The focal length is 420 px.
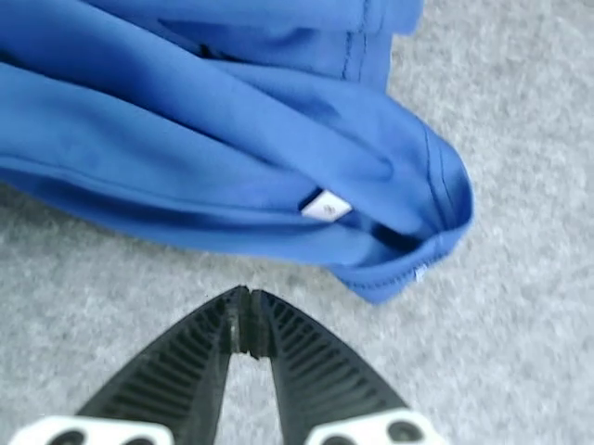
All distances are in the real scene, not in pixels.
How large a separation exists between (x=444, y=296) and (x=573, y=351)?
0.227ft

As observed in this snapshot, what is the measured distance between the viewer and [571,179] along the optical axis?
200mm

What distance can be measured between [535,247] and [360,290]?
0.090 m

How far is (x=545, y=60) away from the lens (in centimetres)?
20.3

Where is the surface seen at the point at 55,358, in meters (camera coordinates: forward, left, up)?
(0.160, 0.089, -0.053)

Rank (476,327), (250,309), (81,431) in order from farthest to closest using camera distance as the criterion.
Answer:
(476,327) > (250,309) > (81,431)

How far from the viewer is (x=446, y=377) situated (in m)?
0.184

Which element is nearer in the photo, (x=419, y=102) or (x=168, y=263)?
(x=168, y=263)

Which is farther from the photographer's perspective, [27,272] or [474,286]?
[474,286]

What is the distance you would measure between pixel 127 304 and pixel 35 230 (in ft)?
0.146

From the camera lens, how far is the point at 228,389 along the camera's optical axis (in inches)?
6.66

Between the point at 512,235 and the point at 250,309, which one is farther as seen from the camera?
the point at 512,235

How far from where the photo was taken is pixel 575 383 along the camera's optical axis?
19.4cm

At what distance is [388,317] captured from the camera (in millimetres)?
181

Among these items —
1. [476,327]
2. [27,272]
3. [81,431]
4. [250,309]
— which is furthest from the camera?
[476,327]

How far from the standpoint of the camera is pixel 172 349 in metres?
0.097

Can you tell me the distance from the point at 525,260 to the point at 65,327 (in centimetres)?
19.7

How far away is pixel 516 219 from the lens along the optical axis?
0.637 ft

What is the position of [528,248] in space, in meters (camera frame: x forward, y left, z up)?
(0.194, -0.109, -0.015)

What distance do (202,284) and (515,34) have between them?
0.185 metres

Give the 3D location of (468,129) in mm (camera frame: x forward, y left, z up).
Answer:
(193, -81, 40)

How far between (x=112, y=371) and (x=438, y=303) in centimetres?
13.7

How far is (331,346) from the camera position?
100 mm
